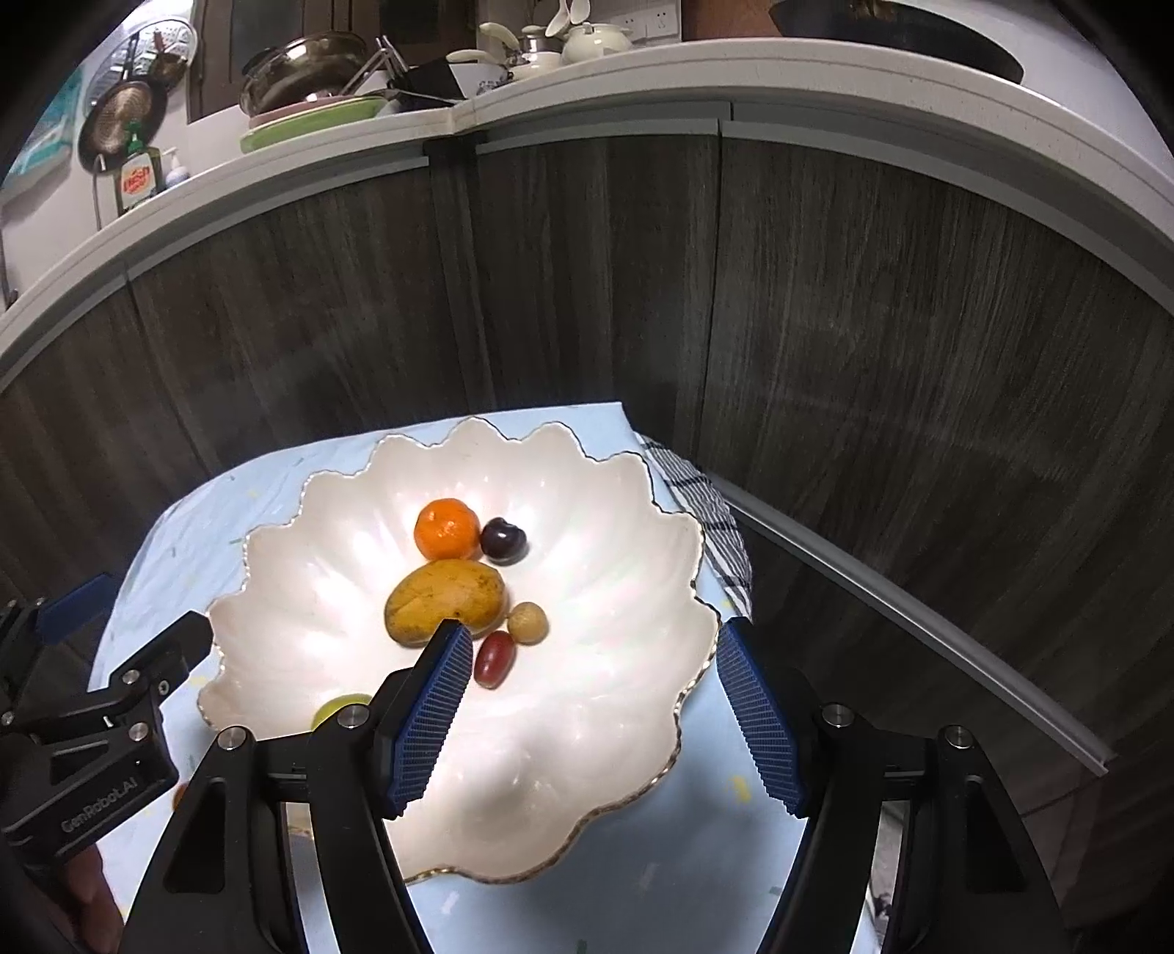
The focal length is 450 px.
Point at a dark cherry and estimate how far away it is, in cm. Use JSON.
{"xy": [503, 541], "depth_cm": 28.2}
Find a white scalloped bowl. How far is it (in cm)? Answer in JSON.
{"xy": [580, 730], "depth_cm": 20.6}
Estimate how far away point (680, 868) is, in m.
0.157
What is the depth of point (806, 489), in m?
0.353
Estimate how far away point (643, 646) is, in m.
0.223
